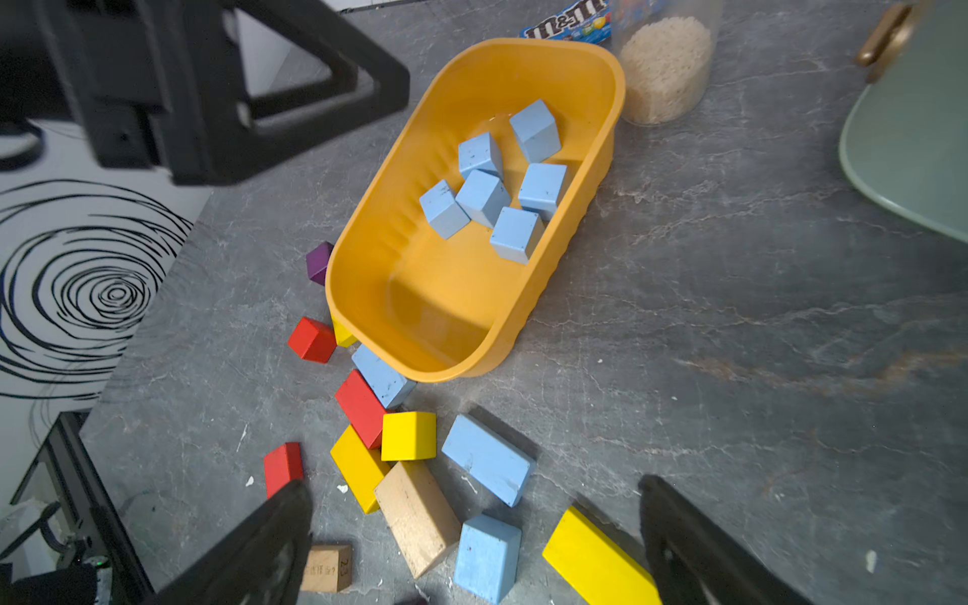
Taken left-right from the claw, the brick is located 9 mm right.
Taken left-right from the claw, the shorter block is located 7 mm right.
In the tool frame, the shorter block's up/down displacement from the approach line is 124 mm down.
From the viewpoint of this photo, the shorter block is 196 mm away.
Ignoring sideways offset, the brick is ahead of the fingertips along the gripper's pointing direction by 97 mm.
